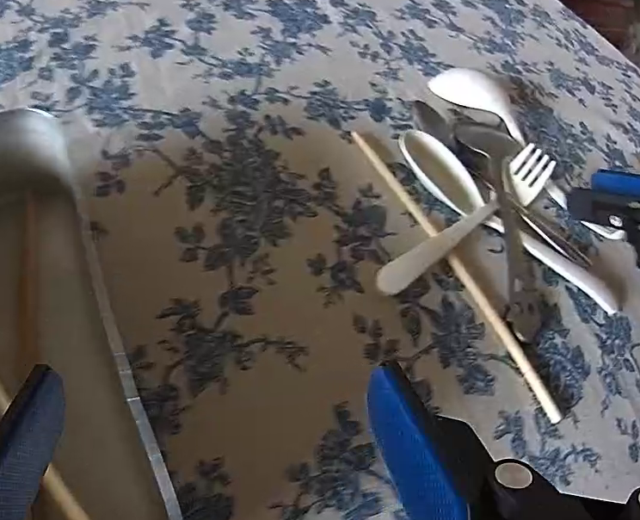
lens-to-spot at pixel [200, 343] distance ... 21.5 cm
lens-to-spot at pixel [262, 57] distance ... 34.5 cm
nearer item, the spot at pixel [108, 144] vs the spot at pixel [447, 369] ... The spot at pixel [447, 369]
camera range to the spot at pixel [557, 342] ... 24.7 cm
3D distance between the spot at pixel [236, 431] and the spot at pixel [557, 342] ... 16.3 cm
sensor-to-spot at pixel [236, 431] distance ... 19.6 cm
